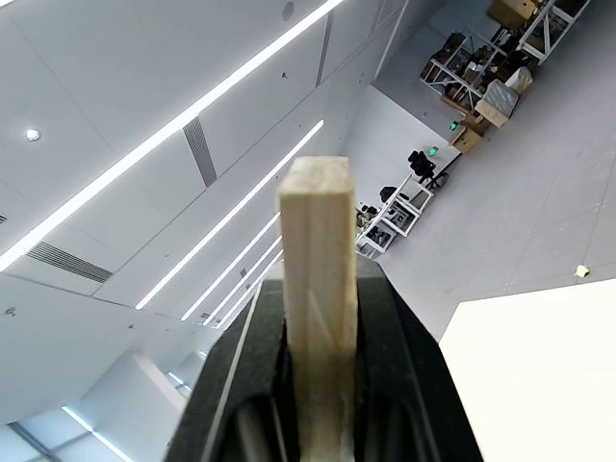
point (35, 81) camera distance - 138 cm.
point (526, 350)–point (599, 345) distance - 12 cm.
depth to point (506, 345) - 54 cm.
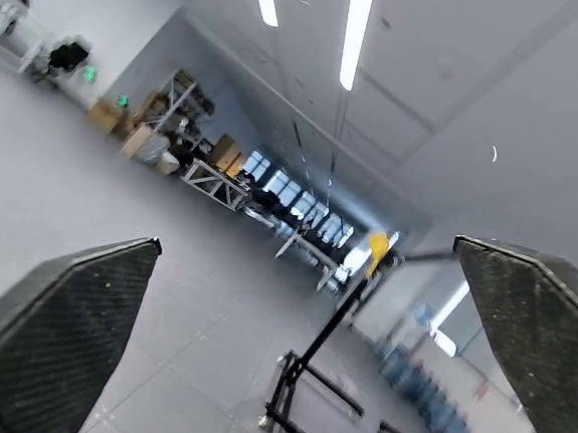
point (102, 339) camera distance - 7 cm.
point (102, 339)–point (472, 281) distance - 10 cm.
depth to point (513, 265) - 7 cm.
